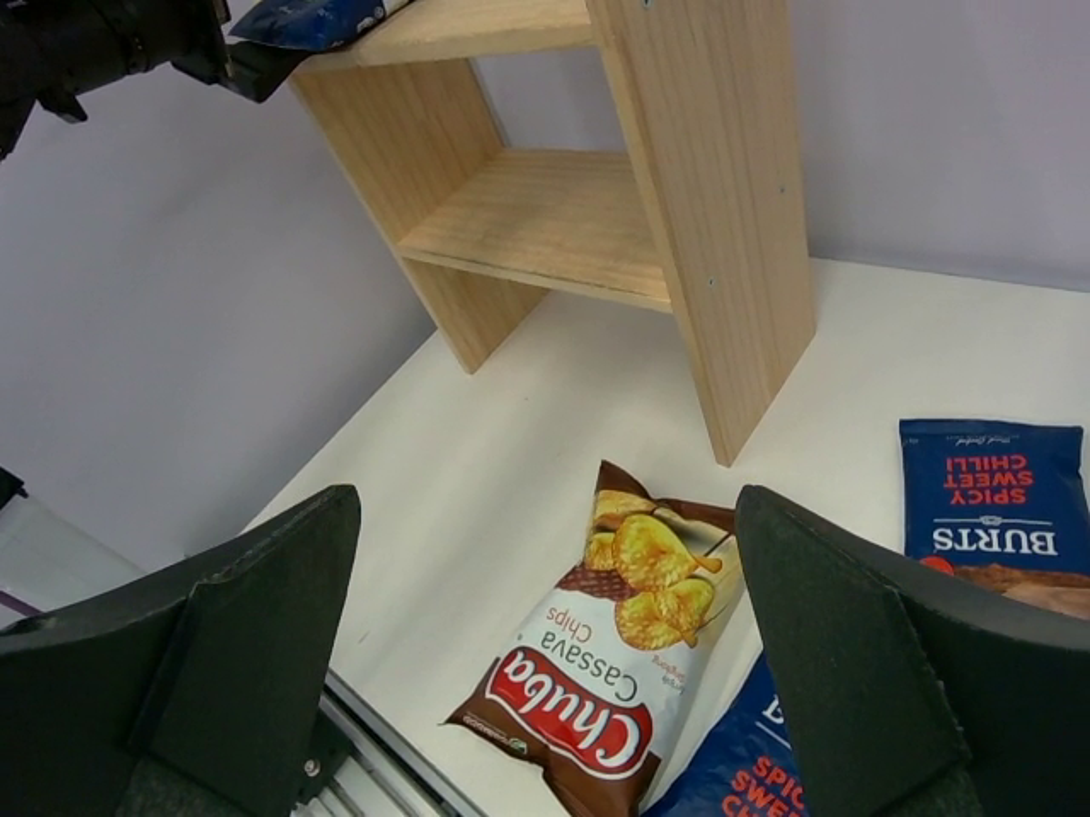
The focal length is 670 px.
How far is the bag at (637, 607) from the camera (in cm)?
53.0
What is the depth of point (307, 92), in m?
0.630
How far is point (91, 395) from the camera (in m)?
0.723
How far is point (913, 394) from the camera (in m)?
0.645
